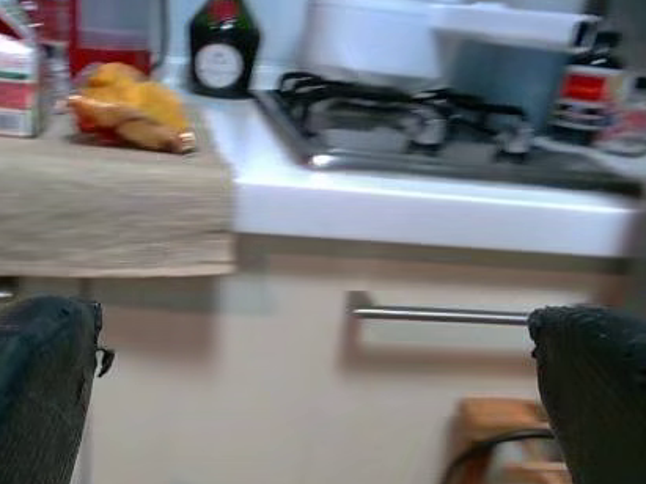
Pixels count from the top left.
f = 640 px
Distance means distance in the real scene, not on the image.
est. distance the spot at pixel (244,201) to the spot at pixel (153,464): 8.9 inches
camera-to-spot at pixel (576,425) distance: 3.6 inches
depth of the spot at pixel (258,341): 18.2 inches
